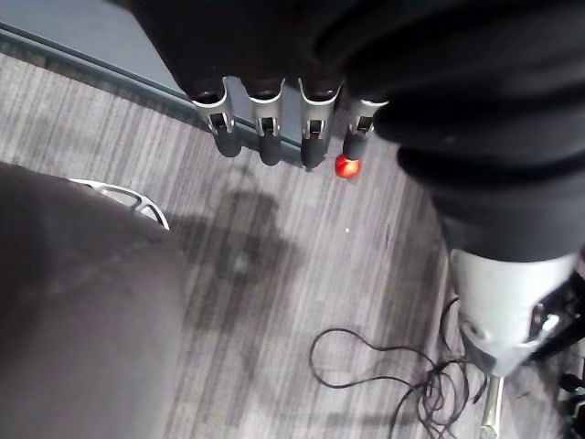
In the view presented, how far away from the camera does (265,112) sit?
137 millimetres

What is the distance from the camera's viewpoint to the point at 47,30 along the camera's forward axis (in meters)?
0.372

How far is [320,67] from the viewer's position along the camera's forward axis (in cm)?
7.7

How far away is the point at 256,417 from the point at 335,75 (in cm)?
71.3

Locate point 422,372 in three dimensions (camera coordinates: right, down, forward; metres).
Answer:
(0.325, 0.390, 0.748)

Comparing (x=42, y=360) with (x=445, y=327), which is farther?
(x=445, y=327)

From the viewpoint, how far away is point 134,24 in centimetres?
41.5

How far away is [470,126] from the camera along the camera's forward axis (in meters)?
0.061

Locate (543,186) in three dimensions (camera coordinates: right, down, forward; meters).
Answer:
(0.056, -0.009, 0.064)

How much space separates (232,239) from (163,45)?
0.531m

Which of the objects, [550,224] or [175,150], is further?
[175,150]

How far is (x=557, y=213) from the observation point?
0.225 ft

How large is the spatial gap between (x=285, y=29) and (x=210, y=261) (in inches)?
21.86

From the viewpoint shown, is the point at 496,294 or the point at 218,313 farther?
the point at 218,313

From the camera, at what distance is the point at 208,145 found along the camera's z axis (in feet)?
1.879

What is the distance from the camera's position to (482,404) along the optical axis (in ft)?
2.674

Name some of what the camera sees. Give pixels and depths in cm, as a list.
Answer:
- grey striped floor (275, 275): 61.9 cm

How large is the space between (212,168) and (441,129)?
56.4cm
